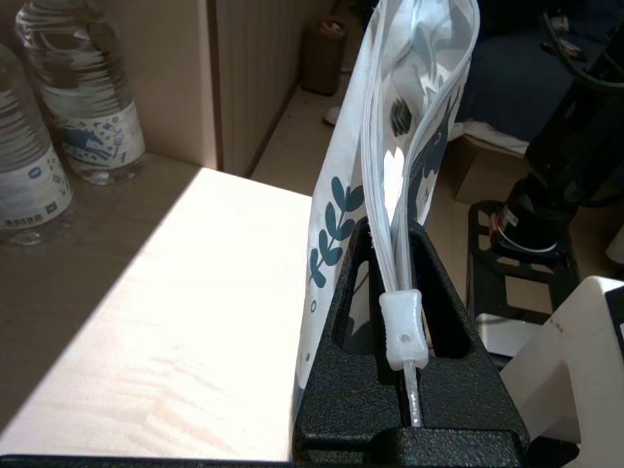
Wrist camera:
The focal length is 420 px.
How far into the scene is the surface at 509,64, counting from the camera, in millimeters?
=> 1347
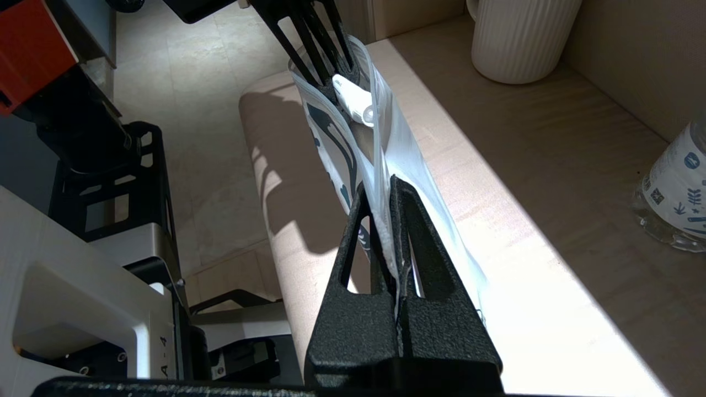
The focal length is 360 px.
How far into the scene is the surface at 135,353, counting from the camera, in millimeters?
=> 329
